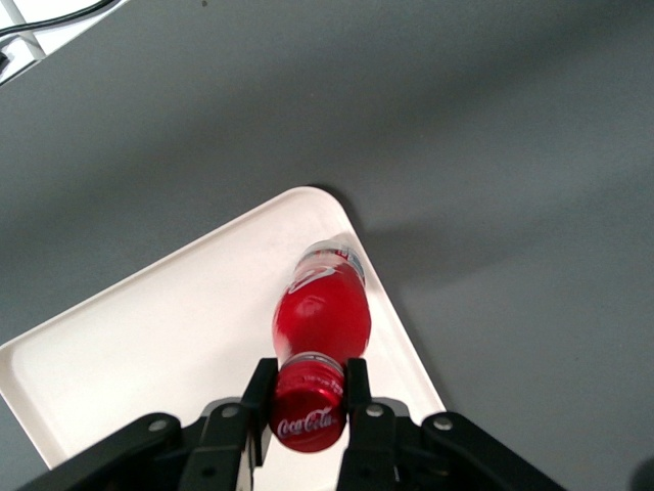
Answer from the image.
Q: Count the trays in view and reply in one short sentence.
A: There is one tray.
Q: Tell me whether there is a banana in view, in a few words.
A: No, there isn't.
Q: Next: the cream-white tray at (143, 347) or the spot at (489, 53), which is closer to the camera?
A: the spot at (489, 53)
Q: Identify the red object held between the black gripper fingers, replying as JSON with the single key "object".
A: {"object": "Coca-Cola bottle"}
